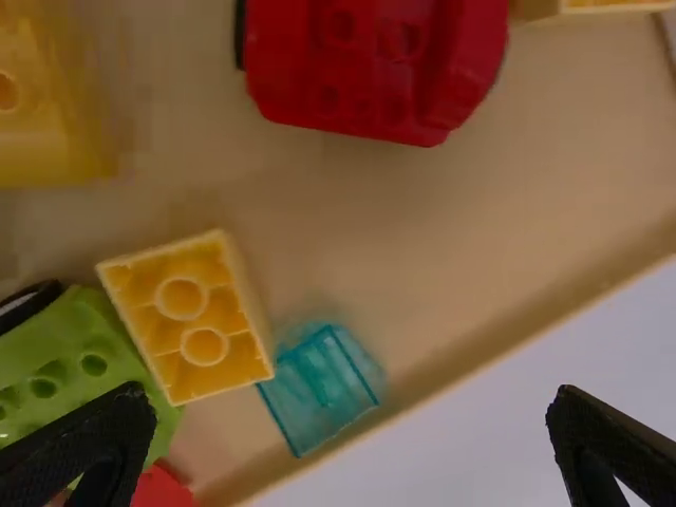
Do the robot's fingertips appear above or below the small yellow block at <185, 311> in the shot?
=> Below.
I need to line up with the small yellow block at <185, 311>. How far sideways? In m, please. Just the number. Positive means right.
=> -0.044
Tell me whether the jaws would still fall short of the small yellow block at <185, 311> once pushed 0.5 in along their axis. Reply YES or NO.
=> YES.
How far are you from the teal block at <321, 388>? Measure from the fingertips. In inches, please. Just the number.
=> 1.6
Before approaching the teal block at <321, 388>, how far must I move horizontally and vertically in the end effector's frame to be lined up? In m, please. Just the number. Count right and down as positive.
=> -0.009, 0.024
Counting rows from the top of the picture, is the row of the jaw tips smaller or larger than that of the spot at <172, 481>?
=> Smaller.
